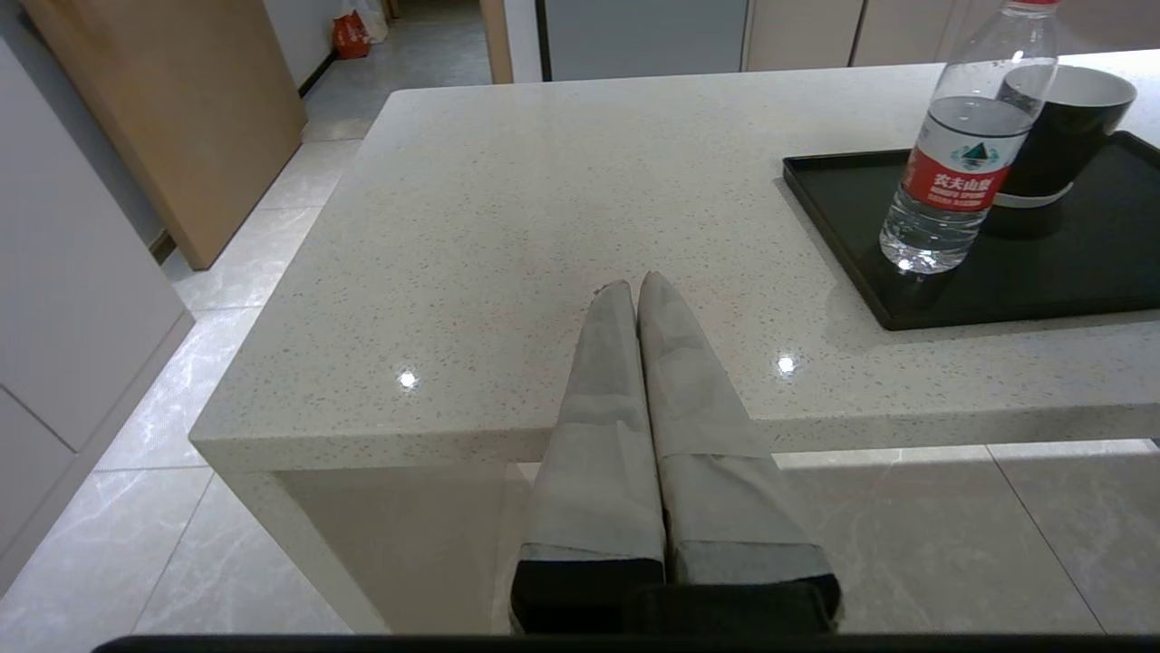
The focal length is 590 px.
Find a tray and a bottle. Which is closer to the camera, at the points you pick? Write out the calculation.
Tray: at (1065, 257), depth ≈ 47.0 cm
Bottle: at (989, 96), depth ≈ 37.1 cm
Depths: 37.1 < 47.0
Answer: bottle
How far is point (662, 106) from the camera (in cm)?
71.3
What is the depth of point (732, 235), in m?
0.51
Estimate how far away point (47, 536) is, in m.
1.05
